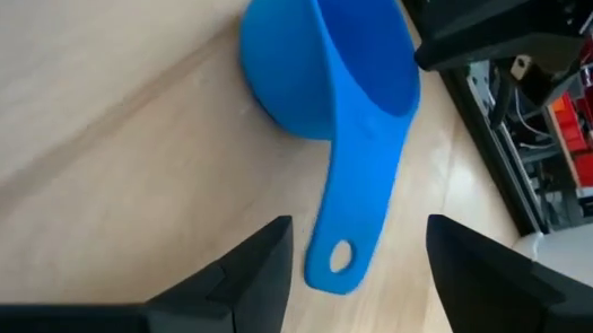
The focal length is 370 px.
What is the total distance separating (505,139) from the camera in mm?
422

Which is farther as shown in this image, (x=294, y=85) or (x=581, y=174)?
(x=581, y=174)

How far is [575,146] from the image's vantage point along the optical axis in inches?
107.06

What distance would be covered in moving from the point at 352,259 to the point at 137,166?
0.07 meters

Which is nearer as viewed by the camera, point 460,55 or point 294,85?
point 294,85

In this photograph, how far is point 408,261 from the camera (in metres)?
0.21

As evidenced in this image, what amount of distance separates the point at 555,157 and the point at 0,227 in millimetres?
3719

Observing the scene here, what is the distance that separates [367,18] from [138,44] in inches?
3.84

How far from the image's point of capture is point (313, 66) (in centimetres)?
11.7

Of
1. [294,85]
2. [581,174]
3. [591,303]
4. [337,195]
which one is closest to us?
[591,303]

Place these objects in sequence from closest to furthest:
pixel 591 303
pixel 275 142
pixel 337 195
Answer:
pixel 591 303, pixel 337 195, pixel 275 142

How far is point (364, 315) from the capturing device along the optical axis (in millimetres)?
164

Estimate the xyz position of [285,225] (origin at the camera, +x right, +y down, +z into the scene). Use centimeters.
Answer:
(-0.3, 1.6, 9.8)

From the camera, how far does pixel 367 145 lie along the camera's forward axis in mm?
114

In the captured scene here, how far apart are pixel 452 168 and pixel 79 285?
0.937ft

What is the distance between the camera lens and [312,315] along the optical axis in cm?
14.0

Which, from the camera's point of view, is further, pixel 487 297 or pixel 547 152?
pixel 547 152

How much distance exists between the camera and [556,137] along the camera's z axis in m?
2.72

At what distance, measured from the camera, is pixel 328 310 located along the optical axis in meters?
0.15

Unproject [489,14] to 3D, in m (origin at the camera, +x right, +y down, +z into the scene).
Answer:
(0.076, -0.060, 0.137)

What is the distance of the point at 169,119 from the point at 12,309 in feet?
0.28

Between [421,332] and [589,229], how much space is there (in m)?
0.30

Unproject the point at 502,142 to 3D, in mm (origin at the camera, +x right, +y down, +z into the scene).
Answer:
(241, -28, 410)
